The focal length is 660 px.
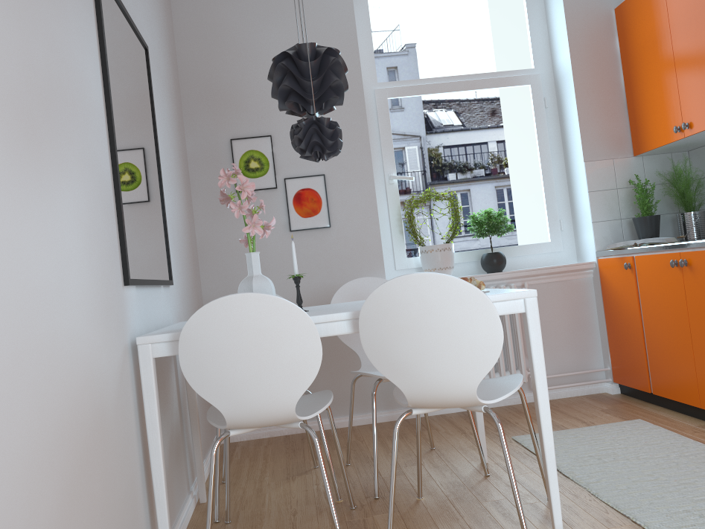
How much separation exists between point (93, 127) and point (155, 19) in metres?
1.61

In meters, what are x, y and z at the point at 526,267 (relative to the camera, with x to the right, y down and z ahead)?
(1.12, 0.02, 4.27)

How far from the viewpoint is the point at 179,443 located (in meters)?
2.66

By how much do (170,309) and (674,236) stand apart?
10.00 feet

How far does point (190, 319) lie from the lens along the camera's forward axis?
6.36 ft

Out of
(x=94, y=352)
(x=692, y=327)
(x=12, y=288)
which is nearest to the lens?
(x=12, y=288)

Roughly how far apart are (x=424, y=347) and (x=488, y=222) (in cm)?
222

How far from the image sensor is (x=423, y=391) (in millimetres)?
2030

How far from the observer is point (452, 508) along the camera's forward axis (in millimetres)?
2422

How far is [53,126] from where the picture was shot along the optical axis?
1.54 metres

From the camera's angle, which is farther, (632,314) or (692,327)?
(632,314)

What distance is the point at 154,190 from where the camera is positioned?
2.67 meters

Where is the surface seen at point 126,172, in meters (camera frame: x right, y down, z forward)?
(-0.76, -0.31, 2.20)

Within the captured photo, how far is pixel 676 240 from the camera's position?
372 cm

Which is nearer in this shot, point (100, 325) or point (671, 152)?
point (100, 325)

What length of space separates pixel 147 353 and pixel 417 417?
3.47 ft

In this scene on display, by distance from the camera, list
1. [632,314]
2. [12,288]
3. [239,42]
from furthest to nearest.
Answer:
1. [239,42]
2. [632,314]
3. [12,288]

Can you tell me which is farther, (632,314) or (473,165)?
(473,165)

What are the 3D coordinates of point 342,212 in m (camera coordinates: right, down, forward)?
(-0.06, -0.31, 3.98)

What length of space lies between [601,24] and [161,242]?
3.04m

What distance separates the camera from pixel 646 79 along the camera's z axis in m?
3.83

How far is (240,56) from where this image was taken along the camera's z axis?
3945mm

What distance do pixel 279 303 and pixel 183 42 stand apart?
2578 mm
